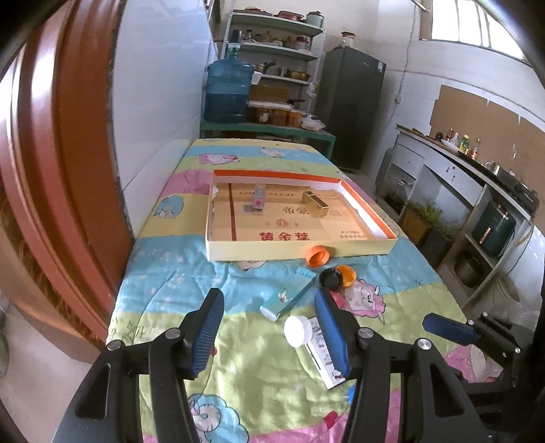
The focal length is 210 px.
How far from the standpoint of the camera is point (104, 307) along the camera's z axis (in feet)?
0.700

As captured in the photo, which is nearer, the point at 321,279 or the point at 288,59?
the point at 321,279

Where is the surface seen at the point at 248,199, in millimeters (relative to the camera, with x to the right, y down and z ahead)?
(-38, -71, 378)

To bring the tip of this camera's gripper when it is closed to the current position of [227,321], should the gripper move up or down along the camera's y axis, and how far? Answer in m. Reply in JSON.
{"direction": "down", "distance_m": 0.048}

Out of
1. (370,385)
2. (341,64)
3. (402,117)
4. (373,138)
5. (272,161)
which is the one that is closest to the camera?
(370,385)

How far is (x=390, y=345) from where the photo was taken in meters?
0.068

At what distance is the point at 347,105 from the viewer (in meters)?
1.761

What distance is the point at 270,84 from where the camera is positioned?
1.855m

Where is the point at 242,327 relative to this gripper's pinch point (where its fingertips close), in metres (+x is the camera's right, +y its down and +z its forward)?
(-0.026, 0.053, 0.061)

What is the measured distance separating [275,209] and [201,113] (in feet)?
2.954

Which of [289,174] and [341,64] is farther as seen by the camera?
[341,64]

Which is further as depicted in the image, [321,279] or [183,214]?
[183,214]

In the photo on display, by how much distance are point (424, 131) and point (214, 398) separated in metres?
2.314

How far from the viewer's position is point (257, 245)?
24.9 centimetres

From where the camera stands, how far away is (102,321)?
0.221m

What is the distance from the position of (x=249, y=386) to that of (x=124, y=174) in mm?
282

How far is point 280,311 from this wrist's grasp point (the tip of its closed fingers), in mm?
84

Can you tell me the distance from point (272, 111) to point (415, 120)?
1577mm

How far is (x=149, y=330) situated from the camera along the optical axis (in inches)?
6.60

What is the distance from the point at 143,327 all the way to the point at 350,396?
21.2 centimetres

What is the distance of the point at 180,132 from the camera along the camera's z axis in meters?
0.516

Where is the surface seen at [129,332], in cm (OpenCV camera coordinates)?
(-14.0, 9.4, 15.9)

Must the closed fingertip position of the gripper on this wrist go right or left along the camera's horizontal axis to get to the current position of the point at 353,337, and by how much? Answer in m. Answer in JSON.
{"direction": "right", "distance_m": 0.034}

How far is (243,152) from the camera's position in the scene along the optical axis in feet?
2.047

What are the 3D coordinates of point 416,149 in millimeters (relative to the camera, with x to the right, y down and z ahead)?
(1031, -627, 1104)

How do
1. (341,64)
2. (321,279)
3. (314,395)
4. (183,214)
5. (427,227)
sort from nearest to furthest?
1. (314,395)
2. (321,279)
3. (183,214)
4. (427,227)
5. (341,64)

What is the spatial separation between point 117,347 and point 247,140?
2.723ft
